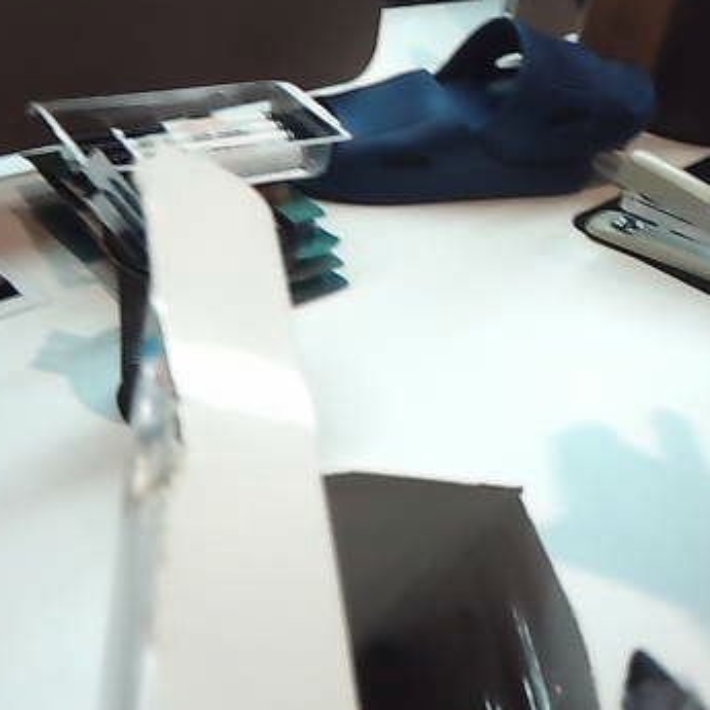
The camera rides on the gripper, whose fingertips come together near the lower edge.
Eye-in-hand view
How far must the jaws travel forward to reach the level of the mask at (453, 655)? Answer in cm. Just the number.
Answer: 7.5
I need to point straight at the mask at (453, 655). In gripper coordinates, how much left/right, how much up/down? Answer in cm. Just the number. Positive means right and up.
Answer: 3.0, -8.3
